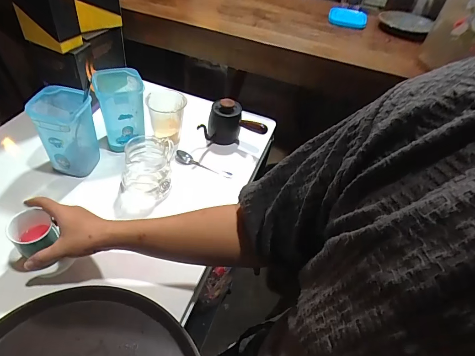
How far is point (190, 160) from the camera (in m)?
0.68
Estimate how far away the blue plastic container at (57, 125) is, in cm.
62.6
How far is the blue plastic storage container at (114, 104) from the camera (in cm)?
68.2
